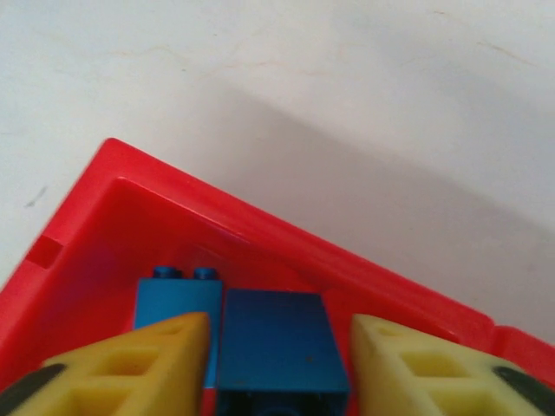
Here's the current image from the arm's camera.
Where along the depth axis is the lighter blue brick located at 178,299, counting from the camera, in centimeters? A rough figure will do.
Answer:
13 cm.
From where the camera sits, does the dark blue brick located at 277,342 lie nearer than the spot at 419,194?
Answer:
yes
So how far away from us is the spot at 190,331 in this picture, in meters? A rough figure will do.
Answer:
The spot at 190,331 sits about 0.08 m away.
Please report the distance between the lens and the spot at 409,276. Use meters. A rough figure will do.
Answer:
It's about 0.17 m away.
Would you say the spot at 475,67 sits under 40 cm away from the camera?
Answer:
yes
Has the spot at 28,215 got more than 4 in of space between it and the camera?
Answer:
yes
